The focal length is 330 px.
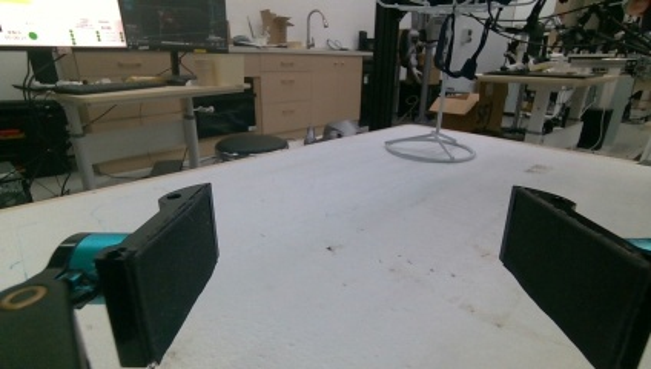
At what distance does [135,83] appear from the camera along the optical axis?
1411 mm

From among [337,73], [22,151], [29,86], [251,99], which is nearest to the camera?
[29,86]

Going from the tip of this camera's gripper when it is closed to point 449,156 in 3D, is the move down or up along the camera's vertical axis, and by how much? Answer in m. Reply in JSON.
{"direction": "up", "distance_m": 0.049}

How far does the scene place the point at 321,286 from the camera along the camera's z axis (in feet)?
0.695

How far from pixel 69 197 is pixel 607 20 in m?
2.232

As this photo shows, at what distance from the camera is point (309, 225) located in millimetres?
290

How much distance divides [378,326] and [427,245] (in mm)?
99

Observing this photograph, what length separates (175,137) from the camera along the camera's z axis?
190.9 centimetres

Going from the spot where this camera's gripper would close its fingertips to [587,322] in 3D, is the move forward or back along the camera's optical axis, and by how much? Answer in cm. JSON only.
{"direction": "back", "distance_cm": 4.6}

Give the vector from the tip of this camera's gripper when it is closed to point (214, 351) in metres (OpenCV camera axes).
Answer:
(-0.065, 0.075, 0.051)

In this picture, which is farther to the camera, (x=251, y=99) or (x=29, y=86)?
(x=251, y=99)

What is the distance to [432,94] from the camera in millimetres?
3616

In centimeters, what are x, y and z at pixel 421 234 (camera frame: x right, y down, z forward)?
(8.0, 4.2, 27.7)

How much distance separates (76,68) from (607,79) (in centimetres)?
298.1

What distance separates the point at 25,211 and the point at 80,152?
1.483 m

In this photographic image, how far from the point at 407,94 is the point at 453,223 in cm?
364.6

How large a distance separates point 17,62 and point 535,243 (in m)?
3.011

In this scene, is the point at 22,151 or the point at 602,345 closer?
the point at 602,345

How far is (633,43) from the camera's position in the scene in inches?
60.10

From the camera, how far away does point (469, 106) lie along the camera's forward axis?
2143 mm

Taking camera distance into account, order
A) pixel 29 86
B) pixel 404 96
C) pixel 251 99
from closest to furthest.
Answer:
pixel 29 86
pixel 251 99
pixel 404 96

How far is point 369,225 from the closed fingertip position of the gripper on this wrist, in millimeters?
182

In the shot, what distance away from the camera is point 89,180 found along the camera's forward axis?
1560 mm

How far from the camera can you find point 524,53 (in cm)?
230.1

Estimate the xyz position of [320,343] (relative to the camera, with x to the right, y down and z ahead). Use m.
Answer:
(-0.003, 0.081, 0.170)

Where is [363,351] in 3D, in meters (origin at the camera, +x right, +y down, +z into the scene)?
(0.019, 0.083, 0.165)
